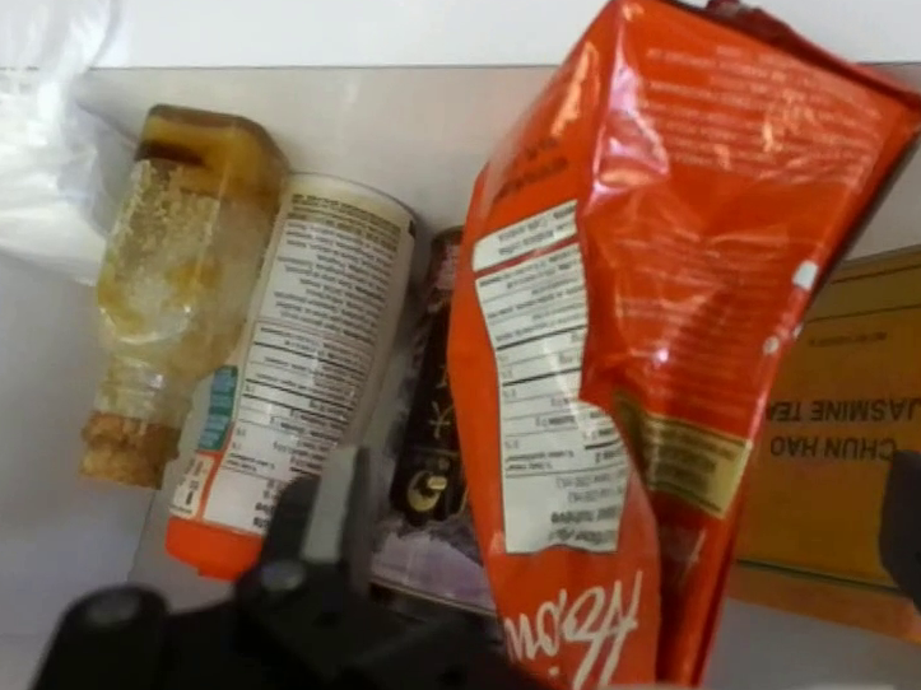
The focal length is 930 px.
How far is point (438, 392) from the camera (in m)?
0.33
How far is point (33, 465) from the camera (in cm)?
41.1
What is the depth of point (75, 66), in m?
0.29
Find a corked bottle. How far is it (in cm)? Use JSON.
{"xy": [184, 290], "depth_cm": 29.4}
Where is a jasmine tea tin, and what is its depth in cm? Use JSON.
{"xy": [865, 429], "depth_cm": 27.1}
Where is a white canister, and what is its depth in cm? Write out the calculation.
Position in the image: (311, 340)
Opposite edges: (212, 577), (374, 189)
Span in pixels = √((374 − 212)² + (577 − 189)²) = 420 px
Real span ≈ 14.5 cm
Depth = focal length × real span ÷ span in pixels = 930 × 14.5 ÷ 420 = 32.1 cm
